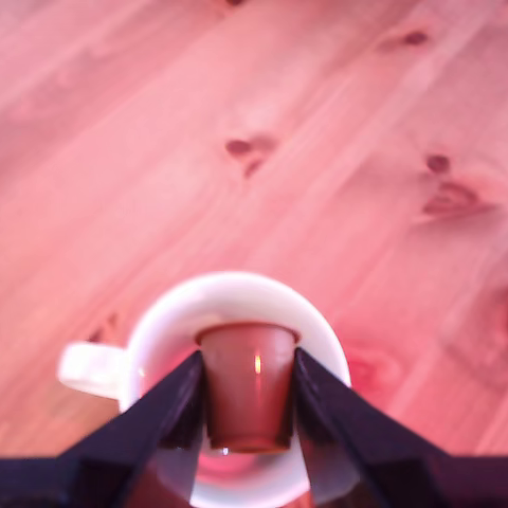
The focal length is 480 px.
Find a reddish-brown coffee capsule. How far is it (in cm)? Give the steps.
Location: (247, 386)
Opposite edges: (248, 323), (248, 452)
Size in the image = 452 - 323 = 129 px
Real size ~ 2.9 cm
Distance = focal length * real size / size in the image = 480 * 2.9 / 129 = 10.8 cm
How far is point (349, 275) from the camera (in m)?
0.274
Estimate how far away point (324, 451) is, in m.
0.092
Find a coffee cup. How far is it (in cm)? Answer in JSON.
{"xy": [173, 319], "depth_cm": 18.1}
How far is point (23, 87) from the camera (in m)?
0.301
